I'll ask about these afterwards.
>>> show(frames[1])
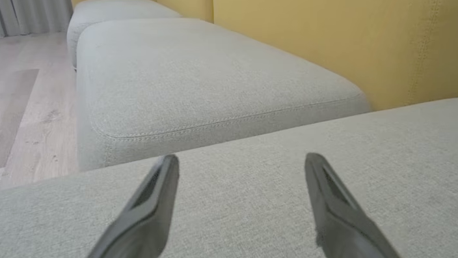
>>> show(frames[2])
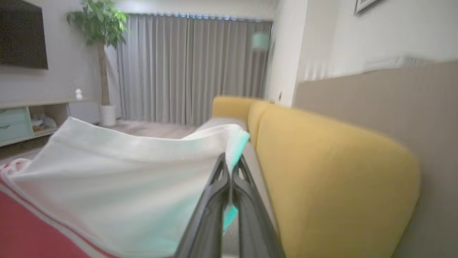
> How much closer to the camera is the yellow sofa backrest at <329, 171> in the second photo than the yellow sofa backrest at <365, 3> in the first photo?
248 mm
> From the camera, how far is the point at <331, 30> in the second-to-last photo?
796 mm
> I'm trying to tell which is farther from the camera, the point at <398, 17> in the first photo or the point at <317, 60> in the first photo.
the point at <317, 60> in the first photo
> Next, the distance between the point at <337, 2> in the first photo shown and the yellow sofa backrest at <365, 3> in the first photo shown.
90 mm
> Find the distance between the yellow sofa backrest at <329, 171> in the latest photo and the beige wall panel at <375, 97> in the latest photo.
429 mm
